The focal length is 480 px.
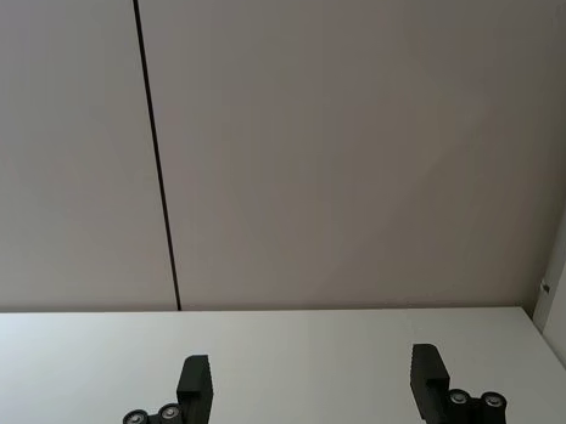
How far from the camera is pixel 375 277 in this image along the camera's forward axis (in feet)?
1.877

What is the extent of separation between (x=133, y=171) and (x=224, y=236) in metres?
0.121

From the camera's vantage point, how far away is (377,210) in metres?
0.533

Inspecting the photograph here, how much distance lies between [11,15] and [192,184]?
0.222 m

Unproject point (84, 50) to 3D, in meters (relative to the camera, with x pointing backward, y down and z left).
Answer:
(-0.463, -0.151, 0.186)

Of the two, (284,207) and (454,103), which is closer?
(454,103)

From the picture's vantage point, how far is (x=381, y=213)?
1.754ft

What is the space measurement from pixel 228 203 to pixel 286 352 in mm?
176

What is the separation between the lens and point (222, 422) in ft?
1.424

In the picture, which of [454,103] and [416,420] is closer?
[416,420]

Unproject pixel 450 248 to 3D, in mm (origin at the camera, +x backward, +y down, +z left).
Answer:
(-553, 43, -197)

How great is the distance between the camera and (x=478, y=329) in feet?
1.792

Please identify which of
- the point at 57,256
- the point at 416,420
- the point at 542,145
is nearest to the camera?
the point at 416,420

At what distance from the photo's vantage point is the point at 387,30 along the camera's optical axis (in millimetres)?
451

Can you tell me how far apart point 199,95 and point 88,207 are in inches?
7.08

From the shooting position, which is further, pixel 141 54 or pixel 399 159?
pixel 399 159

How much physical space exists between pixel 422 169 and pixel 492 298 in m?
0.203

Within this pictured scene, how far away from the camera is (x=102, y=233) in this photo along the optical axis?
21.62 inches

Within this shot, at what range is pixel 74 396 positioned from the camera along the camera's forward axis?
461 mm

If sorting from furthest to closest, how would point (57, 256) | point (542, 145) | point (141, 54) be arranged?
point (57, 256) > point (542, 145) > point (141, 54)

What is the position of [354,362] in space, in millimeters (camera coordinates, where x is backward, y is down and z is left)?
(-501, 161, -77)

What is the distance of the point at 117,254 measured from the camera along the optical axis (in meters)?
0.561

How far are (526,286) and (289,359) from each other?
1.010 feet
